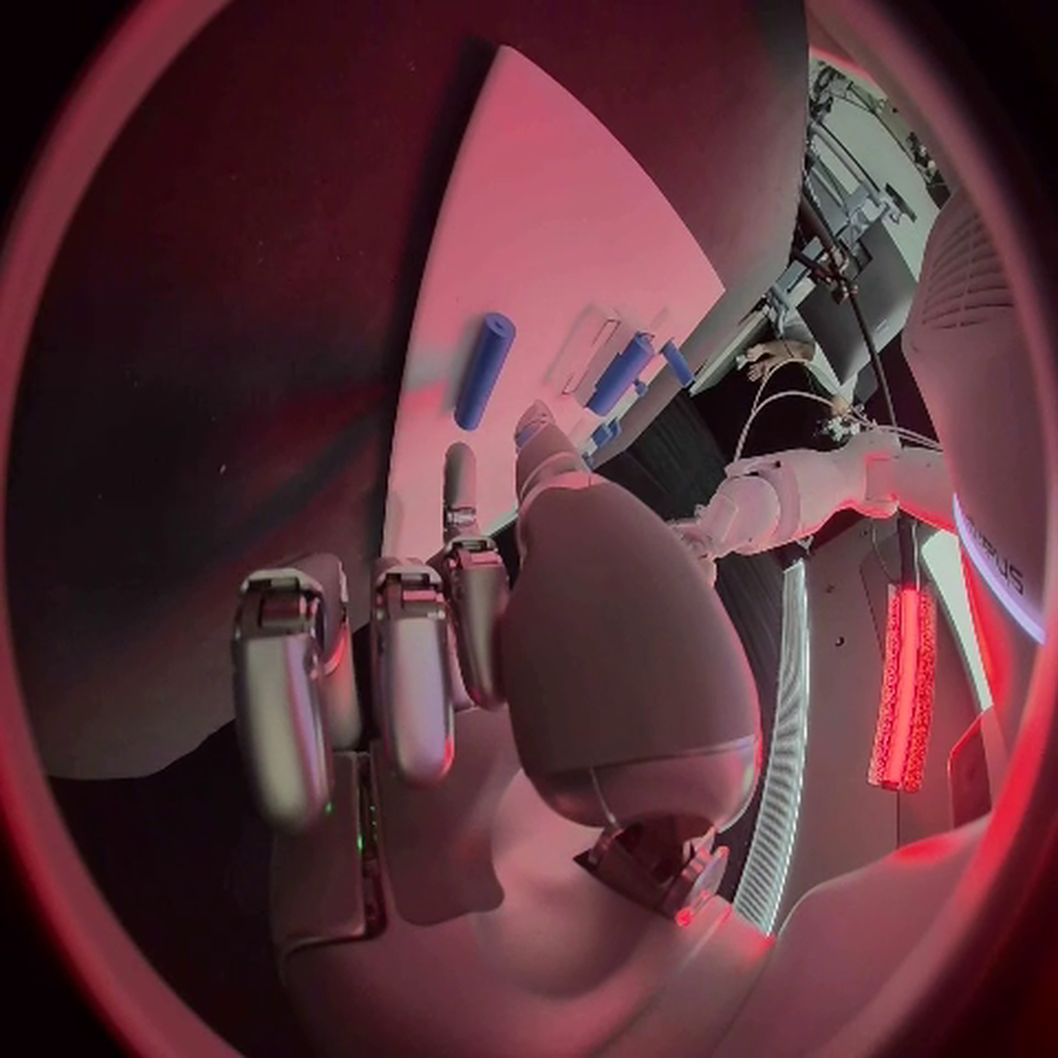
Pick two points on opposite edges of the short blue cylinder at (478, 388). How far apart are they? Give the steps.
True span ≈ 4.8 cm
Edges: (464, 429), (503, 317)
Apparent span = √((503 − 464)² + (429 − 317)²) = 119 px
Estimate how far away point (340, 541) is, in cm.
17.0
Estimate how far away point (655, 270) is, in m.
0.162
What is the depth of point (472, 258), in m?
0.088
